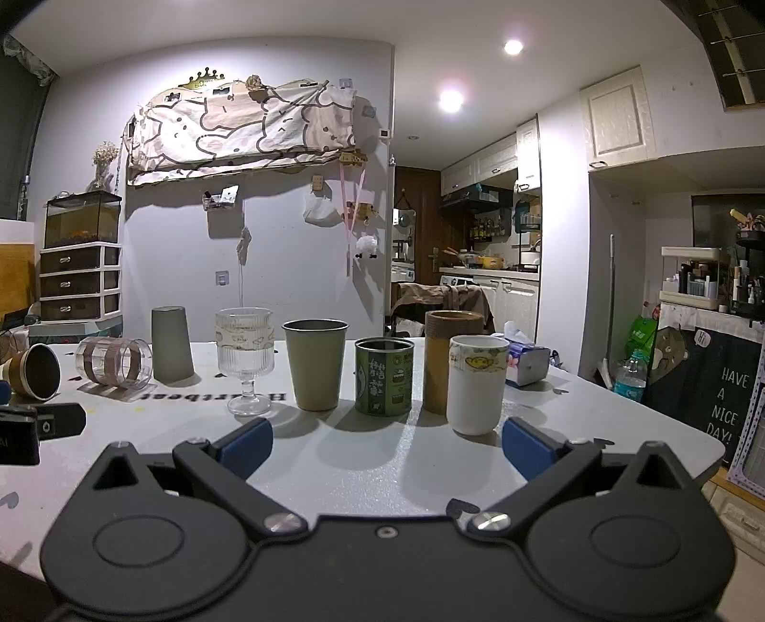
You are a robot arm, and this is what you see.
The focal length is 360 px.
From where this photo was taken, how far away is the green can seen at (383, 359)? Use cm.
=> 39.9 cm
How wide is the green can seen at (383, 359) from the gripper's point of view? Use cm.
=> 6.5 cm
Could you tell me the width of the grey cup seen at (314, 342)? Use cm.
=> 6.2 cm
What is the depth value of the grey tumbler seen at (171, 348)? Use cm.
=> 48.2 cm
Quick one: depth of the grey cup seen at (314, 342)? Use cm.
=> 39.3 cm
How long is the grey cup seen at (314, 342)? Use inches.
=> 4.6 in
